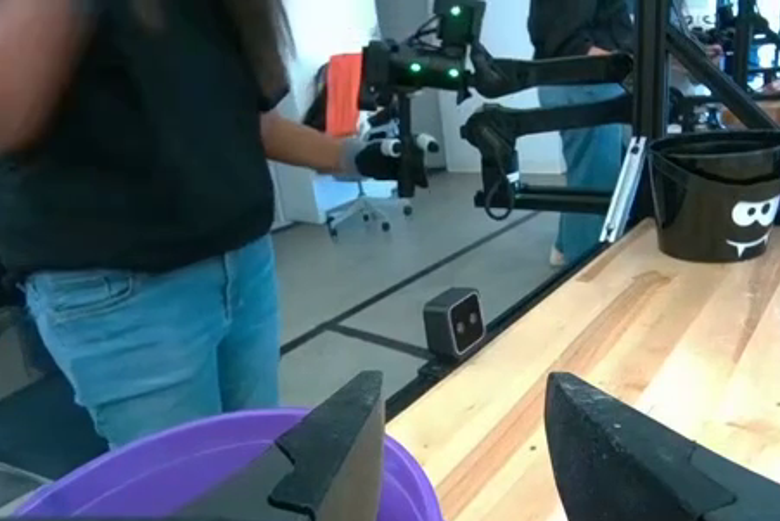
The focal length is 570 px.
Prompt: how should the end effector move to reach the purple basket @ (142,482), relative to itself
Response: Left by 0.118 meters / down by 0.079 meters / forward by 0.080 meters.

